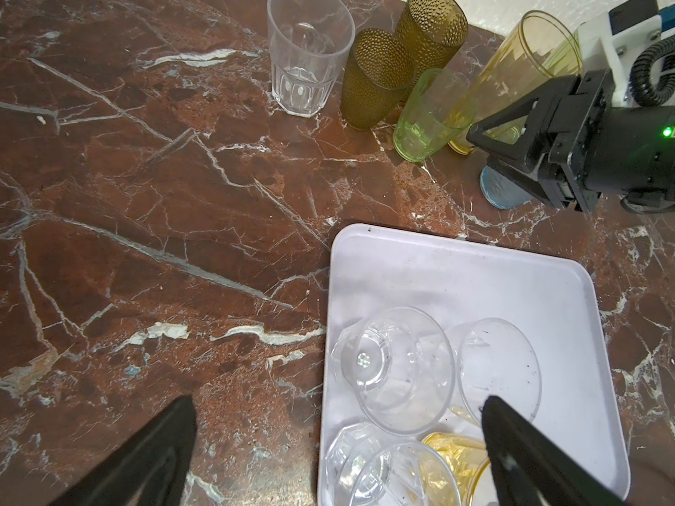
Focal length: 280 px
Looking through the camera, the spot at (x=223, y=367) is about 25.6 cm away.
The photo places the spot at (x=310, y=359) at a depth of 27.8 cm.
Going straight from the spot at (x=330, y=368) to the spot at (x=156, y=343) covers 15.6 cm.
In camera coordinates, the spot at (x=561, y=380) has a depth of 35.3 cm.
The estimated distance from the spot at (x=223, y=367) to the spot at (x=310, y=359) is 7.8 cm.
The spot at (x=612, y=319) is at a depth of 40.8 cm.
